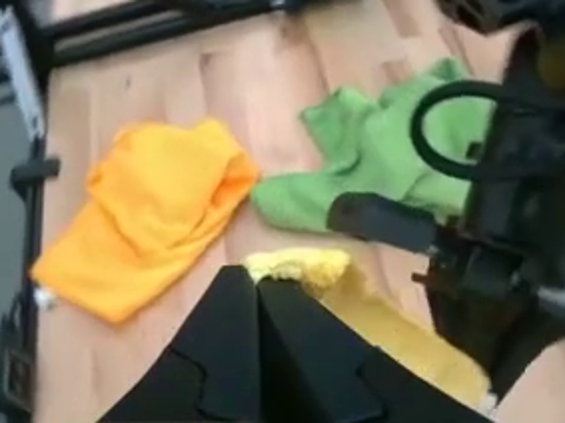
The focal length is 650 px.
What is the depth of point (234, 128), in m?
0.727
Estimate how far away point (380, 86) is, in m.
0.710
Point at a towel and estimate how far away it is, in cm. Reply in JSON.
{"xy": [358, 126], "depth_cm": 64.5}
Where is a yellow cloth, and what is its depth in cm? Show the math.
Pixel: (172, 180)
Edges: (85, 308), (210, 120)
Apparent span = sqrt((210 - 85)^2 + (308 - 120)^2) = 226 px
Actual span ≈ 23.9 cm
Distance from the camera = focal length * actual span / apparent span = 650 * 23.9 / 226 = 68.7 cm
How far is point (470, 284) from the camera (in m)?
0.302
